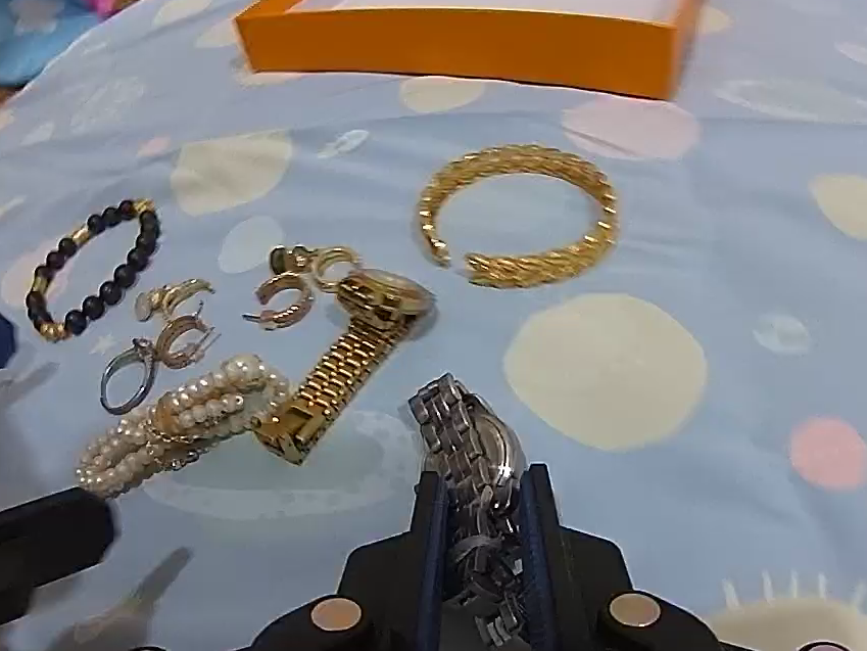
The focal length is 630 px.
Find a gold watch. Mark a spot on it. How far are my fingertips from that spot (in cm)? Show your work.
Where the fingertips would meet: pixel (490, 511), depth: about 12.9 cm
Gold watch: pixel (387, 307), depth: about 15.9 cm
Ahead = object depth - fingertip depth = 15.9 - 12.9 = 3.0 cm
Right of the fingertips: about -2.6 cm
Down from the fingertips: about -4.4 cm
Straight-line distance = sqrt(ahead^2 + right^2 + down^2) = sqrt(3.0^2 + (-2.6)^2 + (-4.4)^2) = 5.9 cm
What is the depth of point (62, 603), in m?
0.126
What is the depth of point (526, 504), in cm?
10.5
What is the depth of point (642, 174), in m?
0.197
